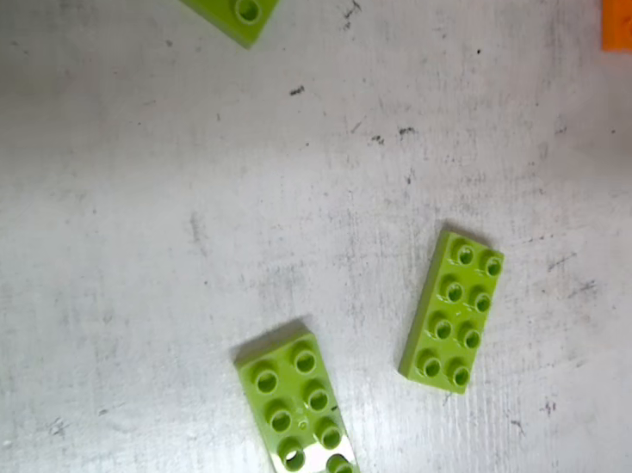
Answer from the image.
Next: overall length of the short brick. Roughly is fine. Reply in plain English. -> The actual length of the short brick is close to 6 cm.
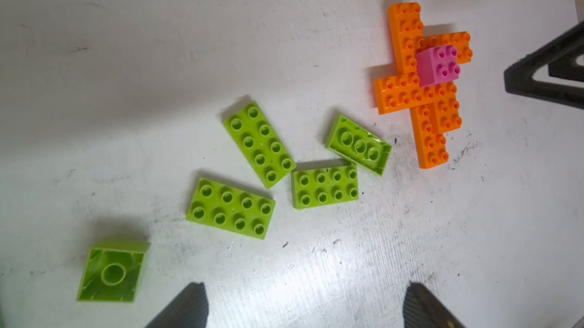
Next: overall length of one of the green bricks. Roughly is fine. Reply in plain English. -> The actual length of one of the green bricks is close to 6 cm.
